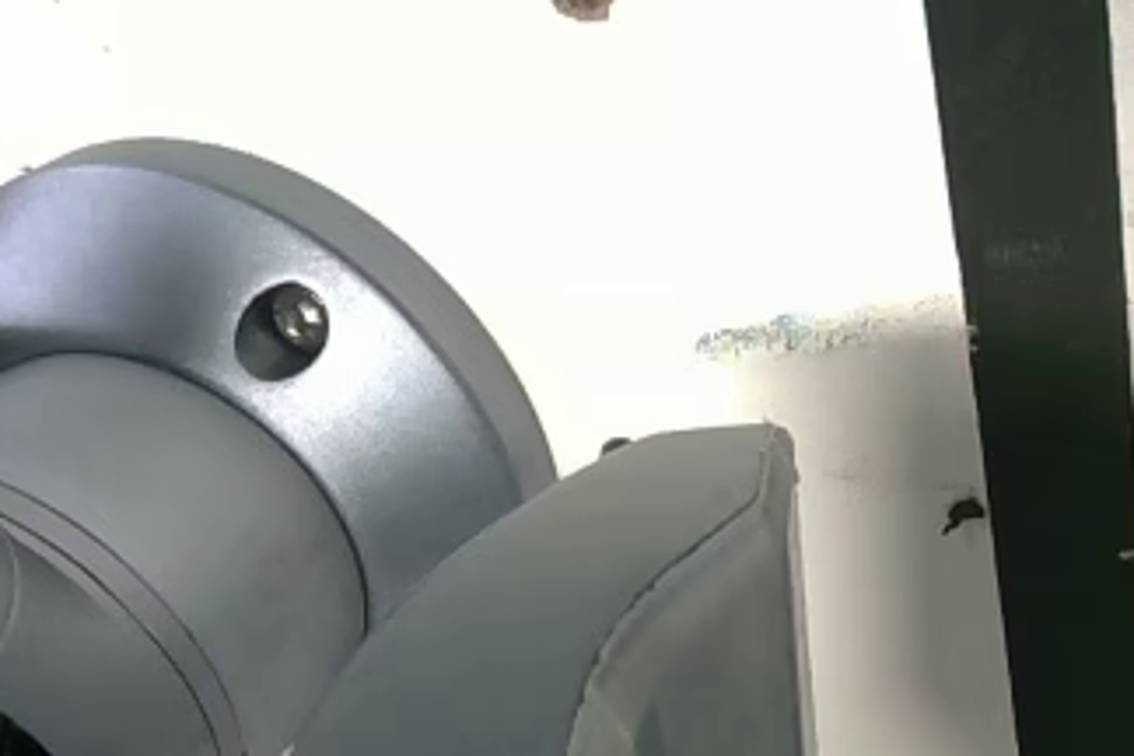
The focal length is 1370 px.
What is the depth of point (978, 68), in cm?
15.5
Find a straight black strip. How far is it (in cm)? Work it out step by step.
Position in the image: (1037, 323)
Edge pixels: (972, 333), (1129, 322)
Span in the image = sqrt((1129 - 972)^2 + (333 - 322)^2) = 157 px
Actual span ≈ 1.9 cm
Distance from the camera = focal length * actual span / span in the image = 1370 * 1.9 / 157 = 16.6 cm
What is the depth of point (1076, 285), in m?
0.166
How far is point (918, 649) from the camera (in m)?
0.205
